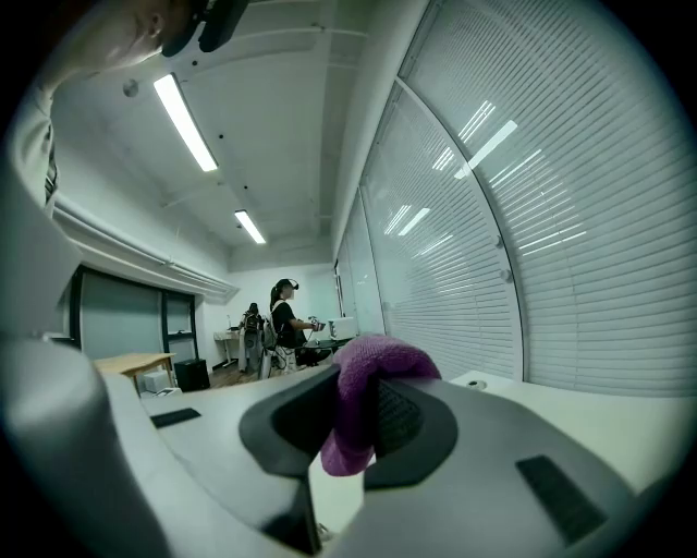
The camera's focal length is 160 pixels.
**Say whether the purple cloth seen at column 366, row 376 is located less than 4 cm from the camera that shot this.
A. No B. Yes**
A

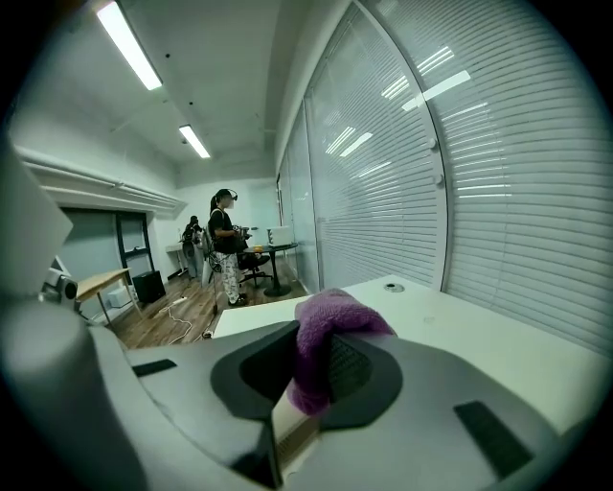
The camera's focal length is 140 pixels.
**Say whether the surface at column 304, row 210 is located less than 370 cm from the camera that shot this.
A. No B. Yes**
B

